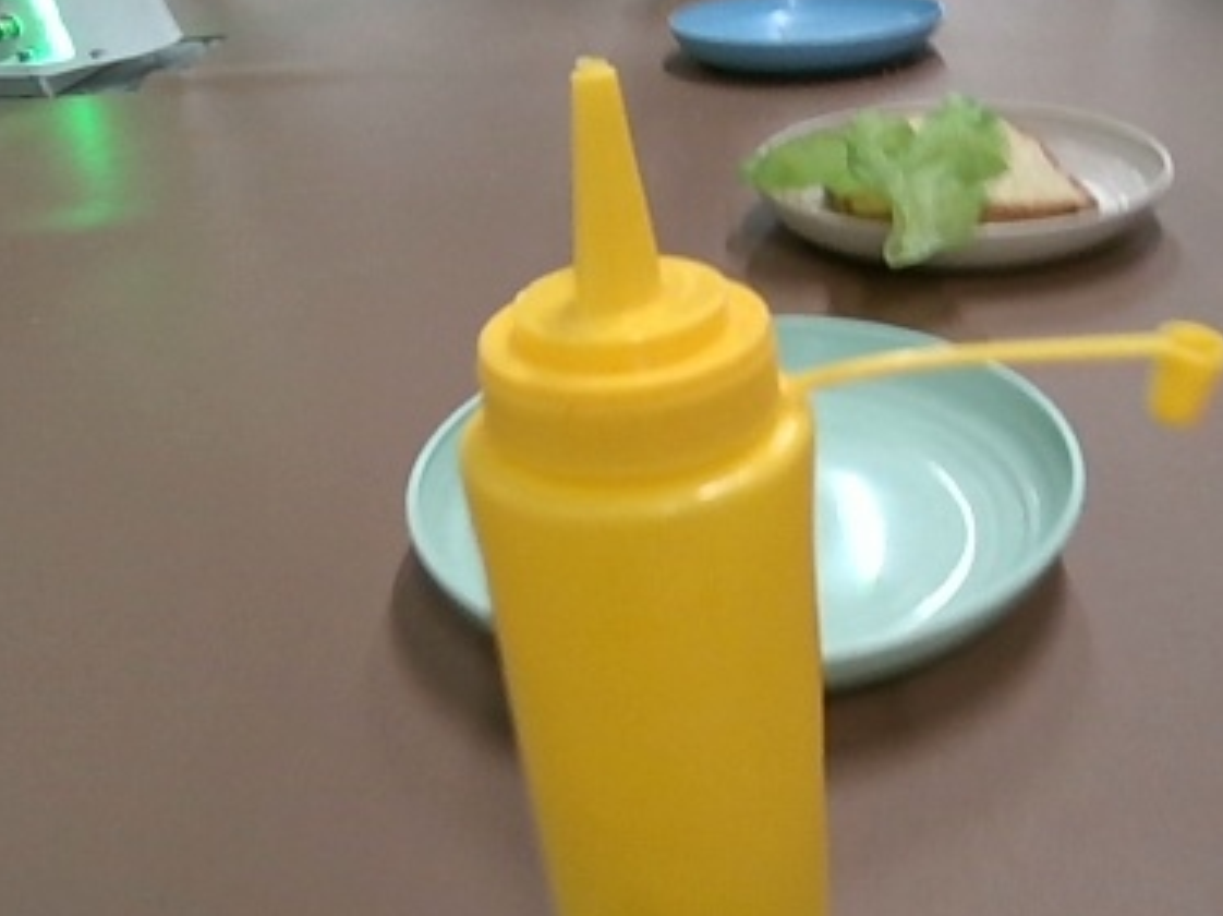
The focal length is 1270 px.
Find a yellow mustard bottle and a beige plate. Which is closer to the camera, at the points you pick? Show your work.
Yellow mustard bottle: at (639, 449), depth ~ 14.9 cm
Beige plate: at (1116, 188), depth ~ 59.6 cm
Comparison: 14.9 < 59.6
Answer: yellow mustard bottle
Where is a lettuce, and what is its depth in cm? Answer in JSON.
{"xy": [930, 168], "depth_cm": 53.9}
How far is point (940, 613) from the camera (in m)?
0.306
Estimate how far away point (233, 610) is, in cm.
37.3
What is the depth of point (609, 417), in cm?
14.8
